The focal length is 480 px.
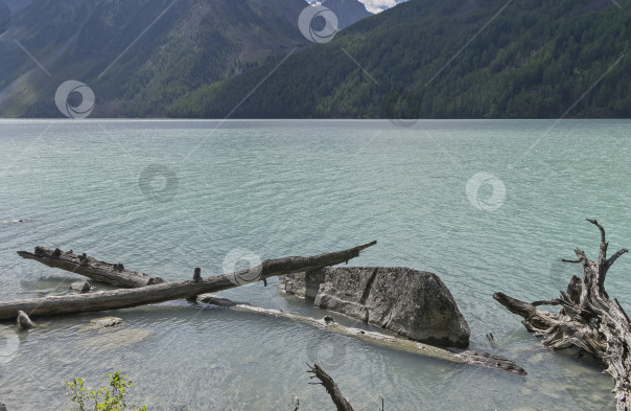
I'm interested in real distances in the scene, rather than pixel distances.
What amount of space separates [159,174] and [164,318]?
1433 inches

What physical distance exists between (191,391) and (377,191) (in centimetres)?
2750

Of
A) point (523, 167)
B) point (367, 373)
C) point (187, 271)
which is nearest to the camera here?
point (367, 373)

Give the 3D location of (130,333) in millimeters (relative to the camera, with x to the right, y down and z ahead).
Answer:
(-4788, 3291, 12311)

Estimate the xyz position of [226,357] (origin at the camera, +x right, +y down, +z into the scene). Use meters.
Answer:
(-2.07, 3.50, 11.08)

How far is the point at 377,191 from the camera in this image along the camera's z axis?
35.7 meters

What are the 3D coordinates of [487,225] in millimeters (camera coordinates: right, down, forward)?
(8777, 1021, 24923)

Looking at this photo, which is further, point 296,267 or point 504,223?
point 504,223

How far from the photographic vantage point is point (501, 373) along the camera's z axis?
1021cm

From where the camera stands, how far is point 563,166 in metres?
51.6

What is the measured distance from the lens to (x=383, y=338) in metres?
11.7

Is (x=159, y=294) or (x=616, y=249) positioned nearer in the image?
(x=159, y=294)

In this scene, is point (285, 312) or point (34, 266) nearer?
point (285, 312)

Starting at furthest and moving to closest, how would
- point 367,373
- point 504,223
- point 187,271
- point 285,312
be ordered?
1. point 504,223
2. point 187,271
3. point 285,312
4. point 367,373

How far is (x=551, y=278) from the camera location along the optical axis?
1653 cm

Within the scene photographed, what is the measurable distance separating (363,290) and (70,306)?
821 centimetres

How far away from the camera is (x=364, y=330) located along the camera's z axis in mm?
12060

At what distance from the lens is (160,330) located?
41.1 ft

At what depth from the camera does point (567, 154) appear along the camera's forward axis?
65.3 meters

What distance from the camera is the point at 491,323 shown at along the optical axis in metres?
13.0

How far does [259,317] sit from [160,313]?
2943mm

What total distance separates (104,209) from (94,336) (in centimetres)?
1818

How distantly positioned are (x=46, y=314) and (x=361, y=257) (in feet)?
36.0
